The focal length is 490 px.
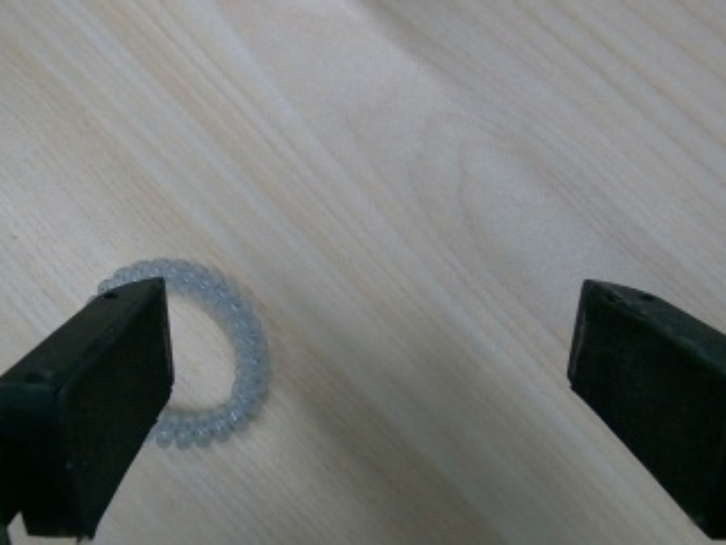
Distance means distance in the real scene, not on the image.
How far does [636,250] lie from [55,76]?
173 millimetres

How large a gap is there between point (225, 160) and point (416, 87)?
58 mm

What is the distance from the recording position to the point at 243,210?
13.7 centimetres

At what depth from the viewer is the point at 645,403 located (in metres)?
0.080

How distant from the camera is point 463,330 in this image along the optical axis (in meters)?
0.137

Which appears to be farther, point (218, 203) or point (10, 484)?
point (218, 203)

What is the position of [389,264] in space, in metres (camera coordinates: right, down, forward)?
(0.007, -0.002, 0.137)

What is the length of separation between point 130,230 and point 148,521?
0.262ft

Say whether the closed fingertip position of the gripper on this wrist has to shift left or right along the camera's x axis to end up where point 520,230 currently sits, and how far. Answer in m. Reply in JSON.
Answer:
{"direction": "right", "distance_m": 0.043}

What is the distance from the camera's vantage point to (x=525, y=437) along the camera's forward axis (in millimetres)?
135

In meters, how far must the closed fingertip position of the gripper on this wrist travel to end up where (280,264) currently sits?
0.035

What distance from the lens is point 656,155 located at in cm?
14.3

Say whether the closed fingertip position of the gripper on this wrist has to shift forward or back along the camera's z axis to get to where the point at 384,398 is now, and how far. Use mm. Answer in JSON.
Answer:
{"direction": "forward", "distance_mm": 21}

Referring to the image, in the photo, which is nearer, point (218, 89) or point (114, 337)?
point (114, 337)

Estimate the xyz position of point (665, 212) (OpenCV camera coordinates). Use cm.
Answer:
(8.4, -1.7, 14.2)

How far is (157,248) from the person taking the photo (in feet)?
0.443

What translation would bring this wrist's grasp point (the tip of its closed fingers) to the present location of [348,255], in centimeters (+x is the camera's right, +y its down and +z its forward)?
(-0.5, -1.3, 2.4)

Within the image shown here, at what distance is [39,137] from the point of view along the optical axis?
0.136 m

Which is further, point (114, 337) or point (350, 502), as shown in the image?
point (350, 502)

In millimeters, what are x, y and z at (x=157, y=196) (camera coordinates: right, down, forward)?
(-58, -22, 136)

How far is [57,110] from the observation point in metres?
0.137

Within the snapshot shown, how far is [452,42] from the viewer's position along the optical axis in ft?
0.470

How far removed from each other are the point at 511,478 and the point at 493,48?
0.119 metres

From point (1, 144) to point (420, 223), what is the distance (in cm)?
12.4

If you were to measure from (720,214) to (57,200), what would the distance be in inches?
7.33
